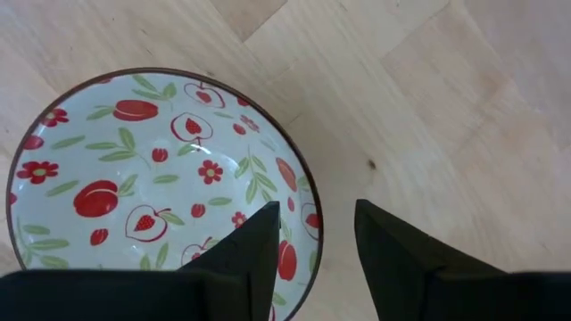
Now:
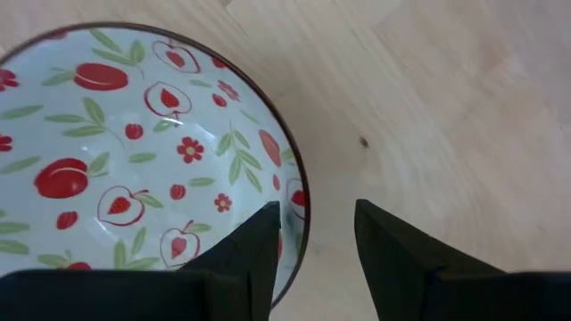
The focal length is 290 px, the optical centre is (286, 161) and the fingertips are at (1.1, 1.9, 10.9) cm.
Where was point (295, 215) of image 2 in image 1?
[309, 235]
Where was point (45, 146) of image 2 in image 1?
[83, 171]
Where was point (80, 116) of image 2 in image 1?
[115, 143]
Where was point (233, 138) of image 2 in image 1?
[250, 162]
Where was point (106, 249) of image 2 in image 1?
[133, 263]
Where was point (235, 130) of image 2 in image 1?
[252, 155]
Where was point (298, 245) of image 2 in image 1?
[311, 264]
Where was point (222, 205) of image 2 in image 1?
[239, 222]
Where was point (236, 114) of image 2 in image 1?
[255, 142]
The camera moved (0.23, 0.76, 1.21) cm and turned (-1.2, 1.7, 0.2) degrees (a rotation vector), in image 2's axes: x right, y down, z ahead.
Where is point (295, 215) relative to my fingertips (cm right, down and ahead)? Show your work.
In image 1: (309, 235)
Lens distortion: small
With the camera's turn undone = (309, 235) rotated by (1.2, -1.7, -0.2) degrees = (301, 228)
Shift in y = 228 - 215 = 13 px
Pixels from centre = 228 - 161 = 67 px
Depth = (focal length * move down - pixels from centre * move ahead) / shift = (290 * 0.76 - 67 * 1.21) / 13 = (220.4 - 81.07) / 13 = 139.33 / 13 = 10.7 cm
Right of the camera = (x - centre x) * depth / focal length = (295 - 286) * 10.7 / 290 = 0.3 cm
Down from the camera = (y - centre y) * depth / focal length = (215 - 161) * 10.7 / 290 = 2.0 cm
Offset = (right, down, depth) - fingertips = (0.3, 2.0, 10.7) - (1.1, 1.9, 10.9) = (-0.8, 0.1, -0.2) cm
Between the fingers? yes
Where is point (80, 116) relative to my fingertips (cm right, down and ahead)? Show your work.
In image 1: (115, 143)
Lens distortion: small
With the camera's turn undone = (115, 143) rotated by (1.2, -1.7, -0.2) degrees = (103, 137)
Shift in x = 103 - 80 = 23 px
Pixels from centre = 103 - 286 = -183 px
Depth = (focal length * move right - pixels from centre * move ahead) / shift = (290 * 0.23 - (-183) * 1.21) / 23 = (66.7 - (-221.43)) / 23 = 288.13 / 23 = 12.5 cm
Right of the camera = (x - centre x) * depth / focal length = (80 - 286) * 12.5 / 290 = -8.9 cm
Down from the camera = (y - centre y) * depth / focal length = (116 - 161) * 12.5 / 290 = -1.9 cm
Offset = (right, down, depth) - fingertips = (-8.9, -1.9, 12.5) - (1.1, 1.9, 10.9) = (-10.0, -3.8, 1.6) cm
Between the fingers? no
